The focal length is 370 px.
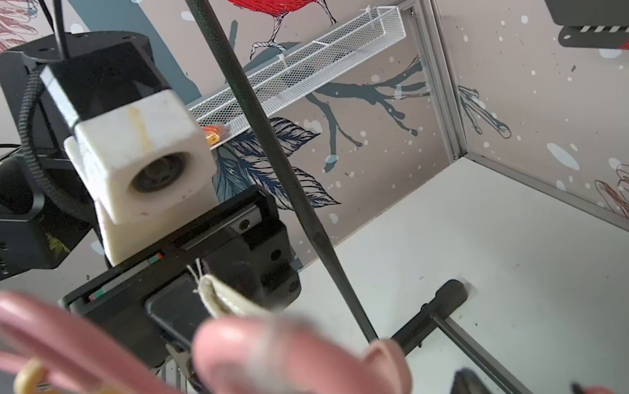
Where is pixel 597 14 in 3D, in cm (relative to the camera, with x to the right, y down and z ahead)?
(24.1, -14.5, 28.7)

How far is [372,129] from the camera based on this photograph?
80.4cm

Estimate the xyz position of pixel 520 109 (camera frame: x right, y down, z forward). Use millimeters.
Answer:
(390, -153, 655)

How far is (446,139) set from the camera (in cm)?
86.2

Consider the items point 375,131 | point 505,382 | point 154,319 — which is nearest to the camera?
point 154,319

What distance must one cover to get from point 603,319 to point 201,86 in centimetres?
69.2

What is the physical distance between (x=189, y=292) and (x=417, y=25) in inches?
28.92

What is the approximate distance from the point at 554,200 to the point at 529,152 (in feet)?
0.370

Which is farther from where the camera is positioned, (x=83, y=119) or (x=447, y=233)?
(x=447, y=233)

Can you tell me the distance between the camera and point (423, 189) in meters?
0.803

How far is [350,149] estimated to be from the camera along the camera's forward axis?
0.805 meters

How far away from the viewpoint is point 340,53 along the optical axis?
2.149 ft

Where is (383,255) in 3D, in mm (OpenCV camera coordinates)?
(137, 104, 710)

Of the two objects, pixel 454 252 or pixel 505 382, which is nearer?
pixel 505 382

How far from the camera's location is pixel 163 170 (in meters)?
0.120

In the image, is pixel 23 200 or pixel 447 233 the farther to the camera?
pixel 447 233

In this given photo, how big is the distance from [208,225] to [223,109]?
0.480m

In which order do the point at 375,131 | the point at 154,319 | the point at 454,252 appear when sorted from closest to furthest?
the point at 154,319 < the point at 454,252 < the point at 375,131

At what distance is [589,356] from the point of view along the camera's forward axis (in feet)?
1.392

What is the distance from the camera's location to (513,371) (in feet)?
1.488

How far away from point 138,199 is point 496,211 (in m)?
0.668

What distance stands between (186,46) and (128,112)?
587 millimetres

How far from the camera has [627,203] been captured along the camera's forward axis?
543 millimetres
